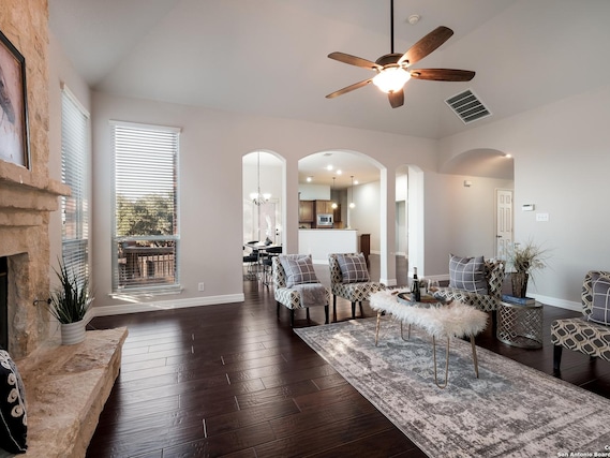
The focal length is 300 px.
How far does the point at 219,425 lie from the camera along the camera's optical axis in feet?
6.60

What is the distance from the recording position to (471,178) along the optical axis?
740cm

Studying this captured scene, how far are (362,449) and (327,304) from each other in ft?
7.47

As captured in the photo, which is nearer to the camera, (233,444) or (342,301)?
(233,444)

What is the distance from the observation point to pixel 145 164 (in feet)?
15.1

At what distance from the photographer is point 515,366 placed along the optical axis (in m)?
2.75

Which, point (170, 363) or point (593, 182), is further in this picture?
point (593, 182)

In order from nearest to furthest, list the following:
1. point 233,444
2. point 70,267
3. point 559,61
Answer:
point 233,444, point 70,267, point 559,61

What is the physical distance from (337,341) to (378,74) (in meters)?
2.76

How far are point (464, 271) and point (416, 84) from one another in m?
3.42

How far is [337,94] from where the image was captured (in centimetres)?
328

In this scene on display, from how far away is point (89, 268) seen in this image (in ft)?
13.6

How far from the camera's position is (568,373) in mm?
2641

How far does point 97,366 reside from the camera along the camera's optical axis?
6.96 feet

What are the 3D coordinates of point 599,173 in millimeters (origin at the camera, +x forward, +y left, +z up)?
(4305, -4278, 808)

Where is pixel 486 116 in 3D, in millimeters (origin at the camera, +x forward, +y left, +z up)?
(5591, -3407, 2116)

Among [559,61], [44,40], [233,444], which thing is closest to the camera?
[233,444]

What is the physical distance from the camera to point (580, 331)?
254 cm

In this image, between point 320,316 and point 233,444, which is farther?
point 320,316

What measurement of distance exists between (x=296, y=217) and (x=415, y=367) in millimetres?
3361

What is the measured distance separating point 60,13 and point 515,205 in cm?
689

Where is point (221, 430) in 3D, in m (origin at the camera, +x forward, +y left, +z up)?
(1.96, 0.55, -1.32)

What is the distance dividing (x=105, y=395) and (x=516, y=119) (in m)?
6.90
